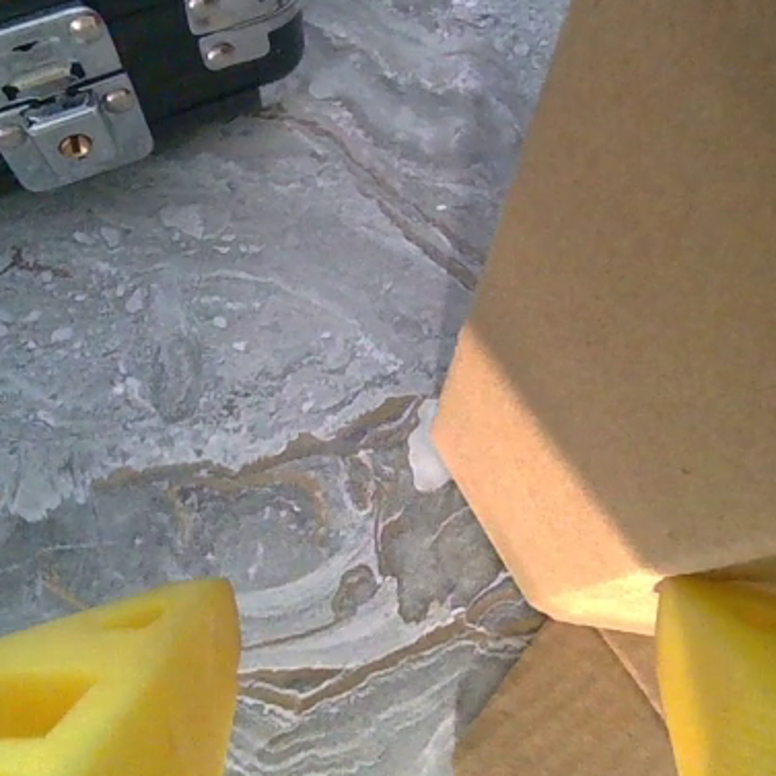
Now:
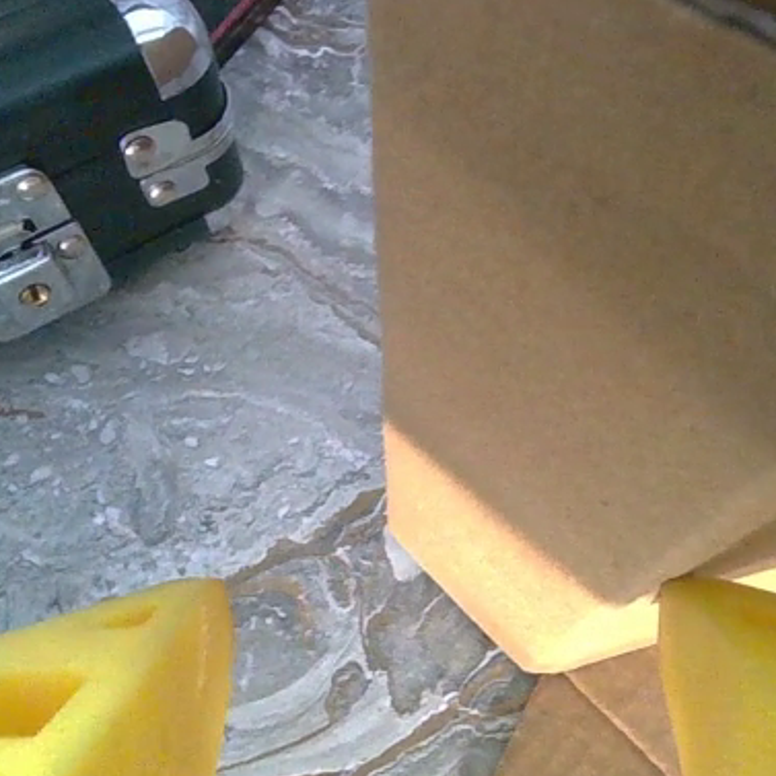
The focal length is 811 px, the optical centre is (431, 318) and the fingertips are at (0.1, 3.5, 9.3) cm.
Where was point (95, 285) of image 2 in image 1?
[136, 145]
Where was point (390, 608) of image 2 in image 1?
[406, 516]
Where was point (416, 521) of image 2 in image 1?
[463, 432]
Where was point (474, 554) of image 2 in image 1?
[515, 480]
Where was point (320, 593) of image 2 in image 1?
[337, 493]
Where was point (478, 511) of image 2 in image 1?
[536, 440]
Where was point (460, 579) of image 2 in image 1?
[490, 500]
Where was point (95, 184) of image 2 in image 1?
[152, 34]
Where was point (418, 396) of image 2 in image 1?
[512, 305]
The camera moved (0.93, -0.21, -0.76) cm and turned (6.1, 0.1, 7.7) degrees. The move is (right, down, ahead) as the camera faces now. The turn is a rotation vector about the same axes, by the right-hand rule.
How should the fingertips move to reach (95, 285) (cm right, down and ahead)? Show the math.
In image 1: (136, 145)
Lens distortion: small
Without the rotation = (136, 145) rotated by (-6.1, -0.1, -7.7) degrees = (124, 274)
Shift in x = 124 - 95 = 29 px
Pixels from centre = 124 - 431 = -307 px
Depth = (focal length * move right - pixels from centre * move ahead) / shift = (811 * 0.93 - (-307) * (-0.76)) / 29 = (754.23 - 233.32) / 29 = 520.91 / 29 = 18.0 cm
Right of the camera = (x - centre x) * depth / focal length = (95 - 431) * 18.0 / 811 = -7.5 cm
Down from the camera = (y - centre y) * depth / focal length = (285 - 318) * 18.0 / 811 = -0.7 cm
Offset = (right, down, depth) - fingertips = (-7.5, -0.7, 18.0) - (0.1, 3.5, 9.3) = (-7.6, -4.2, 8.7) cm
Would closing now pinch that exact spot? no
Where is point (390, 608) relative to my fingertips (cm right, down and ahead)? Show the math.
In image 1: (406, 516)
Lens distortion: small
Without the rotation = (406, 516) rotated by (-6.1, -0.1, -7.7) degrees = (437, 612)
Shift in x = 437 - 390 = 47 px
Pixels from centre = 437 - 431 = 6 px
Depth = (focal length * move right - pixels from centre * move ahead) / shift = (811 * 0.93 - 6 * (-0.76)) / 47 = (754.23 - (-4.56)) / 47 = 758.79 / 47 = 16.1 cm
Right of the camera = (x - centre x) * depth / focal length = (390 - 431) * 16.1 / 811 = -0.8 cm
Down from the camera = (y - centre y) * depth / focal length = (608 - 318) * 16.1 / 811 = 5.8 cm
Offset = (right, down, depth) - fingertips = (-0.8, 5.8, 16.1) - (0.1, 3.5, 9.3) = (-0.9, 2.3, 6.8) cm
Would closing now pinch that exact spot? no
